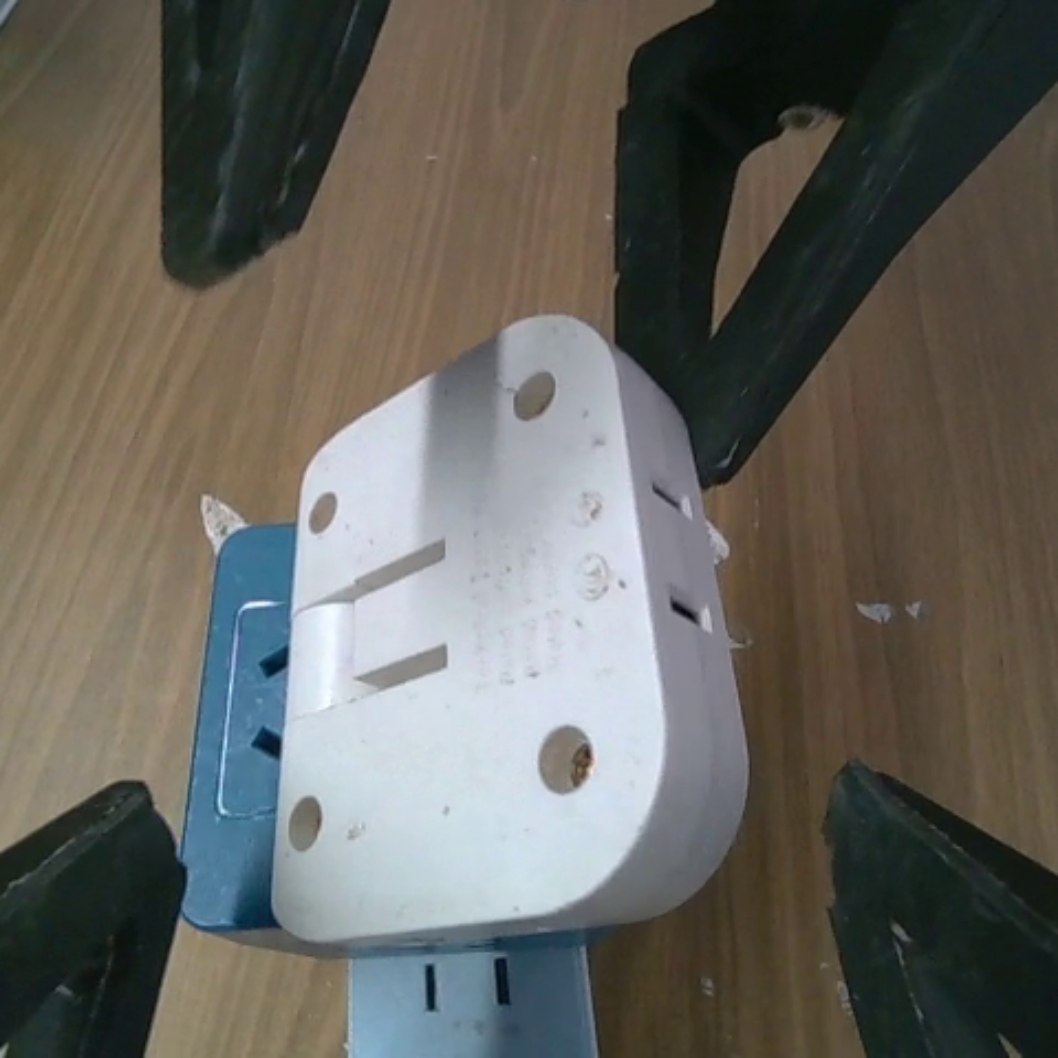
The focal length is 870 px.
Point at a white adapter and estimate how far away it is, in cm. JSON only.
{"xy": [516, 759], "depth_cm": 8.0}
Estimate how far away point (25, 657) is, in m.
0.21
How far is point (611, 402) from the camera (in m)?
0.09
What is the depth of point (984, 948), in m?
0.07
